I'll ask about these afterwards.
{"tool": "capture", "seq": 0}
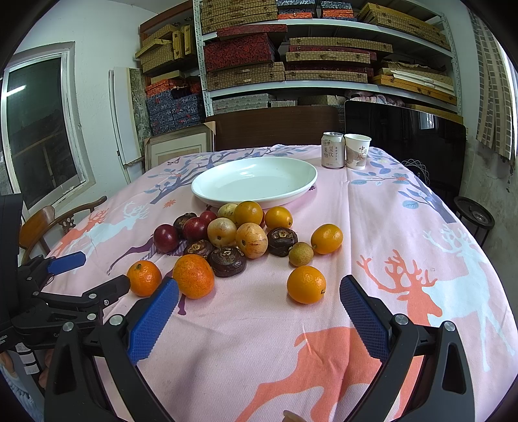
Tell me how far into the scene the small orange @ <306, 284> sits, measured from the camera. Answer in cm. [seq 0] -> Roughly 17.2 centimeters
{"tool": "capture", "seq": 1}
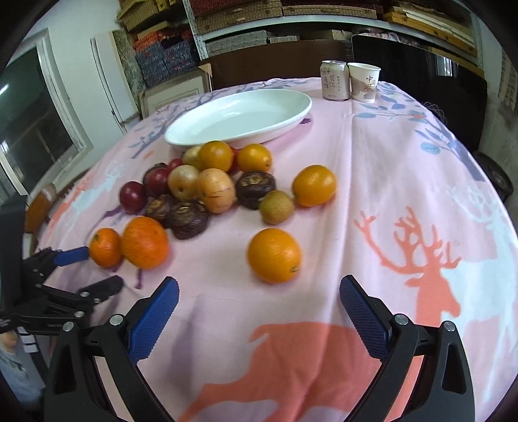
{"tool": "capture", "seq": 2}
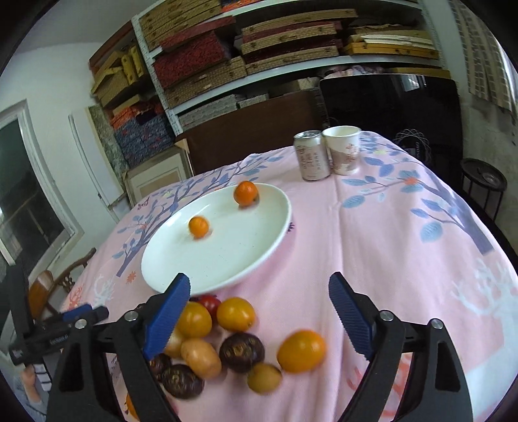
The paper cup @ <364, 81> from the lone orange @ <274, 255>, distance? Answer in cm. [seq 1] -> Roughly 40.6 centimeters
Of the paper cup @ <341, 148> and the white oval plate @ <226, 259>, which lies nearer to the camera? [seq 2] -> The white oval plate
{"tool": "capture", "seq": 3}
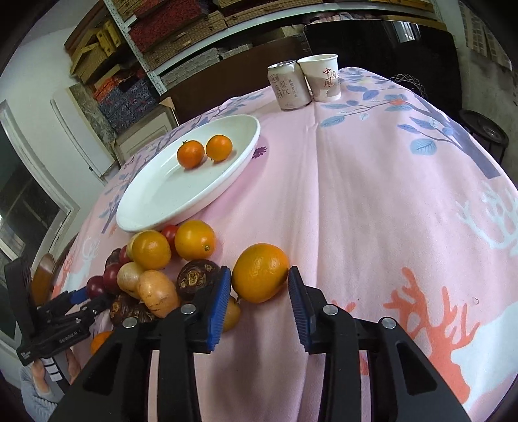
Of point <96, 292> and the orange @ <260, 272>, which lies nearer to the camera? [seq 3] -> The orange @ <260, 272>
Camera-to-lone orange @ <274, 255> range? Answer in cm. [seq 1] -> Roughly 12.3 centimeters
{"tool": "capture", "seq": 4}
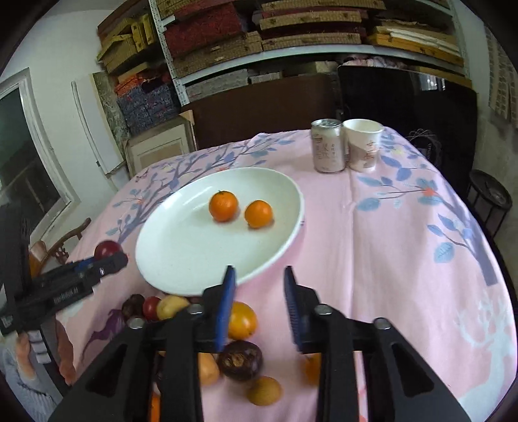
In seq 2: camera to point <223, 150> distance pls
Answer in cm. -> Roughly 116.0 centimeters
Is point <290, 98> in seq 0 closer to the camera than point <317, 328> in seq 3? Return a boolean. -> False
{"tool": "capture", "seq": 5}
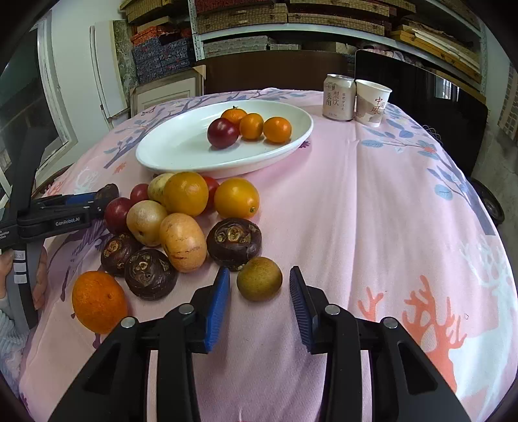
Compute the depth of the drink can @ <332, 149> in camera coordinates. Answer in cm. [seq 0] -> Roughly 46.4 centimeters
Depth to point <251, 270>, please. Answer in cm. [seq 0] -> Roughly 23.2 centimeters
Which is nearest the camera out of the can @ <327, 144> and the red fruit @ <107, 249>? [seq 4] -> The red fruit
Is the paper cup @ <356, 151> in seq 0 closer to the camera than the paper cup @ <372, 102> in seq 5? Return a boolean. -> False
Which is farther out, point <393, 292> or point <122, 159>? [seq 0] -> Point <122, 159>
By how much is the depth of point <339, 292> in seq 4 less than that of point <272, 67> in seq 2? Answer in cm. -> 68.7 centimeters
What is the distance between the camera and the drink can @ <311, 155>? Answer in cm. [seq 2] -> Roughly 35.0 centimeters
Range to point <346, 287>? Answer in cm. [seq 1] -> Roughly 10.1 centimeters
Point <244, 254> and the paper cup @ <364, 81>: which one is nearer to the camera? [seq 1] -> Point <244, 254>
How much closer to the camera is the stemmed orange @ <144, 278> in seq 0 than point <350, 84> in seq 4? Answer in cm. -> 54.4 centimeters
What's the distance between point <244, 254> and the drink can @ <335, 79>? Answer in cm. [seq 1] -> Roughly 39.8 centimeters
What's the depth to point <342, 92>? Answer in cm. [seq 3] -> Roughly 29.6 centimeters
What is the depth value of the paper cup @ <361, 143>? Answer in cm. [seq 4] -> Roughly 28.5 centimeters
